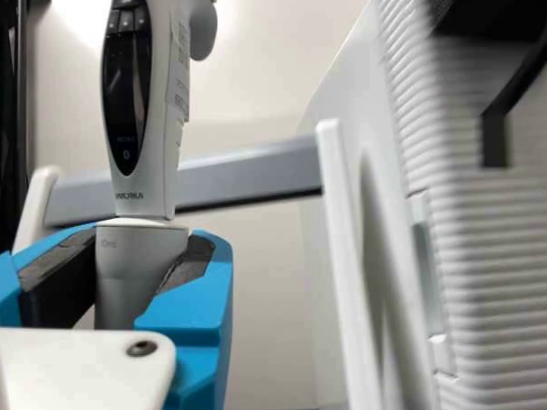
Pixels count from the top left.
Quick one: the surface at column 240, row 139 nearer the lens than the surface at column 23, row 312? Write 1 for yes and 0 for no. 0
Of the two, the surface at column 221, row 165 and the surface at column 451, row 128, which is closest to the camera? The surface at column 451, row 128, I think.
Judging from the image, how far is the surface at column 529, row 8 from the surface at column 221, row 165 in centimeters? Straight line: 23.0 cm.
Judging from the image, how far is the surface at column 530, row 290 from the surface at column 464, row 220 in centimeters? Straight line: 5.2 cm.
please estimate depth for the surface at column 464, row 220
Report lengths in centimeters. About 23.0 cm from the camera.
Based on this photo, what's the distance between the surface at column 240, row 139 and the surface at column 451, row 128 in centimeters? The distance is about 85.1 cm.
